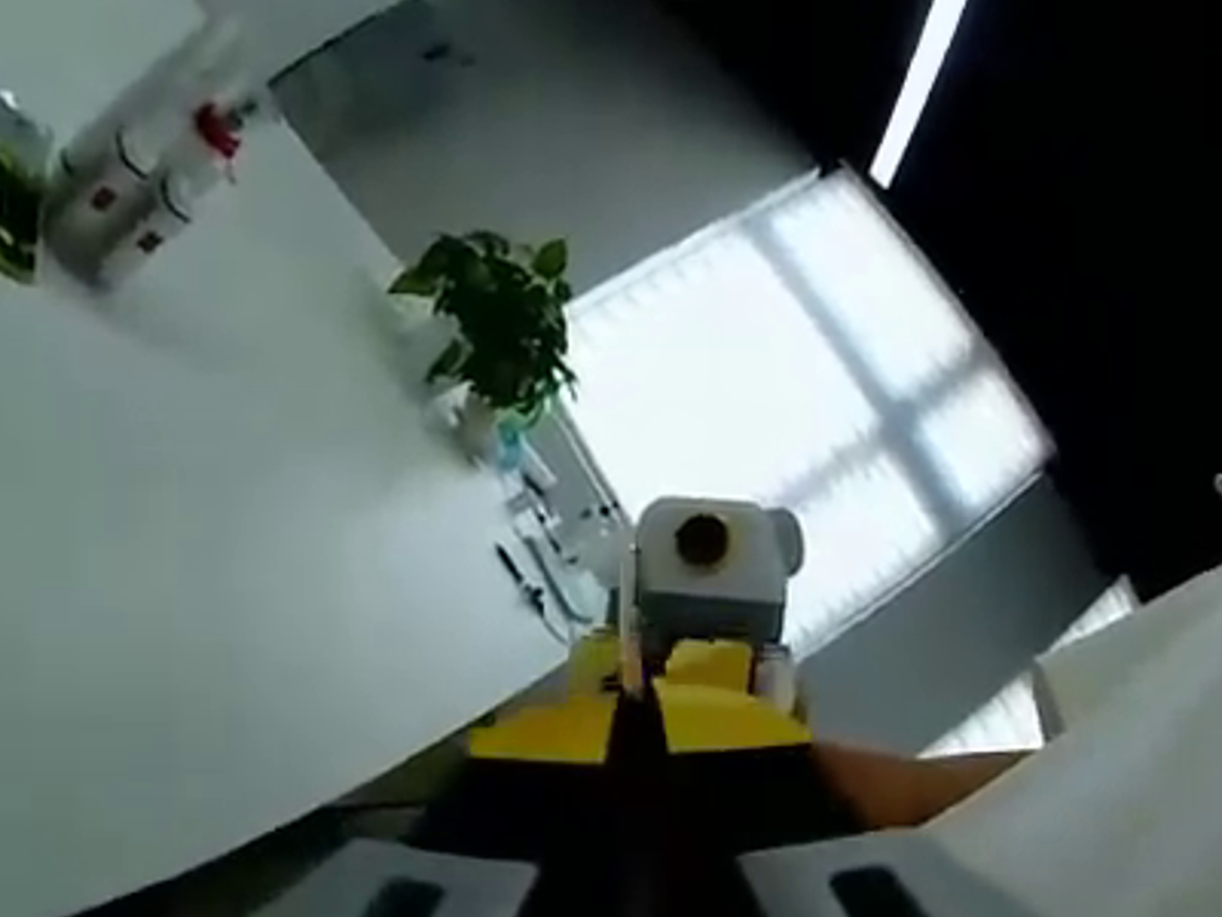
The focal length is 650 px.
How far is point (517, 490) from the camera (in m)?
1.500
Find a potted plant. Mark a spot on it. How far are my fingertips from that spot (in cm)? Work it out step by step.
Where the fingertips would meet: at (616, 641), depth ~ 12.4 cm
Potted plant: at (490, 285), depth ~ 106.2 cm
Ahead = object depth - fingertip depth = 106.2 - 12.4 = 93.8 cm
Right of the fingertips ~ -23.1 cm
Down from the fingertips ~ -23.1 cm
Total distance = sqrt(ahead**2 + right**2 + down**2) = sqrt(93.8**2 + (-23.1)**2 + (-23.1)**2) = 99.3 cm
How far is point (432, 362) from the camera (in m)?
1.121
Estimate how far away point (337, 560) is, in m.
0.478
